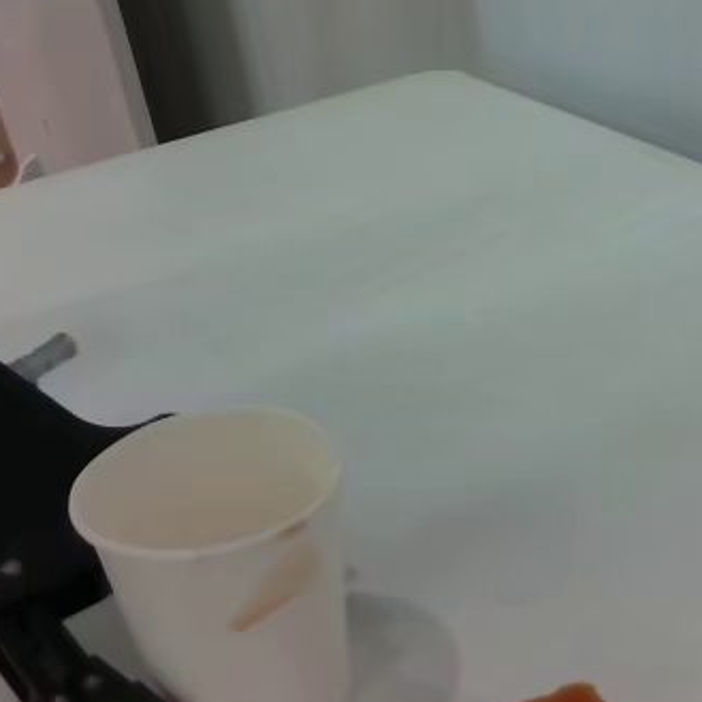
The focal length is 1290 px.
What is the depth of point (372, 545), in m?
0.460
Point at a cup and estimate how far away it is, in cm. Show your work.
Location: (218, 568)
Endpoints: (133, 633), (341, 527)
Size in the image = sqrt((341 - 133)^2 + (633 - 527)^2) = 233 px
Real size ≈ 6.2 cm
Distance from the camera = focal length * real size / size in the image = 1290 * 6.2 / 233 = 34.3 cm
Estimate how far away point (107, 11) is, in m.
1.774
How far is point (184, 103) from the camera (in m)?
2.054
